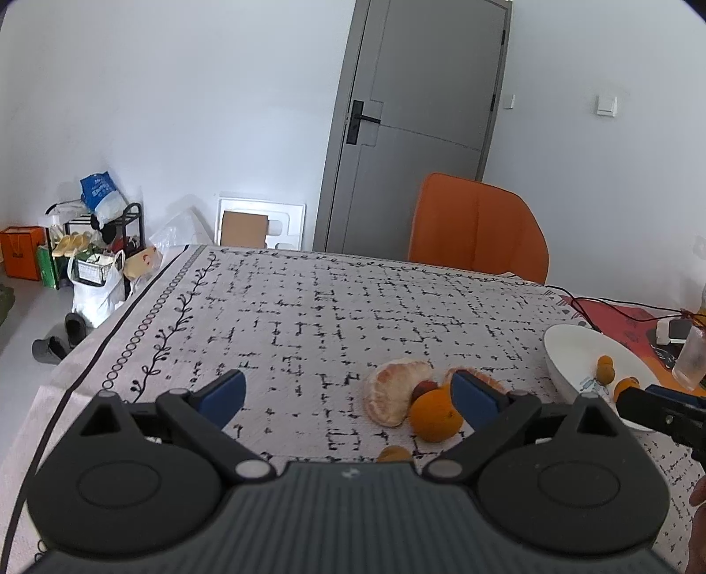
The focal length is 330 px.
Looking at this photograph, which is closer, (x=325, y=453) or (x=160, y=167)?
(x=325, y=453)

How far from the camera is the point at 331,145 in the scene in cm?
154.4

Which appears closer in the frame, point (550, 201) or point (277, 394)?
point (277, 394)

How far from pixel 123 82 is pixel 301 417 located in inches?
77.26

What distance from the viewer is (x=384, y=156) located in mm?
1603

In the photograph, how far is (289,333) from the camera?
1.071 feet

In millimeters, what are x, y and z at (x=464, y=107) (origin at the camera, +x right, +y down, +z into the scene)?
(628, -1028, 1516)

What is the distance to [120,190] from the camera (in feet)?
4.80

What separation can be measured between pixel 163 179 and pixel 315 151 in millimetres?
845

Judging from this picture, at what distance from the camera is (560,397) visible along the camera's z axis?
296mm

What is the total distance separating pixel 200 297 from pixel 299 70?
1.49 m

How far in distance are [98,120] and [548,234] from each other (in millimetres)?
2370

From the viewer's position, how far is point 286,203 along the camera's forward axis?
1661mm

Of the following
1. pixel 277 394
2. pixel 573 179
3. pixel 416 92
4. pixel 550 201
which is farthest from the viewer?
pixel 416 92

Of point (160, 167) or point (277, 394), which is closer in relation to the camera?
point (277, 394)

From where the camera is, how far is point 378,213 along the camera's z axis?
1746 mm

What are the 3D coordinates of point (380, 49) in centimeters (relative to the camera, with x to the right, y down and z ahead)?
(15.3, -125.0, 132.4)

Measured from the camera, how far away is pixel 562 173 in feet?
3.55

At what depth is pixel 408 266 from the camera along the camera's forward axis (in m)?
0.55

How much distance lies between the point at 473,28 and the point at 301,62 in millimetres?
987

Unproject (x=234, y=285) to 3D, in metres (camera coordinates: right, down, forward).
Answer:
(-0.147, -0.012, 0.400)

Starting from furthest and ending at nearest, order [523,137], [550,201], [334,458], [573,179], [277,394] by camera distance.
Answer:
[523,137] > [550,201] > [573,179] > [277,394] > [334,458]

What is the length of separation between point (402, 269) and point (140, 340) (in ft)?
1.33
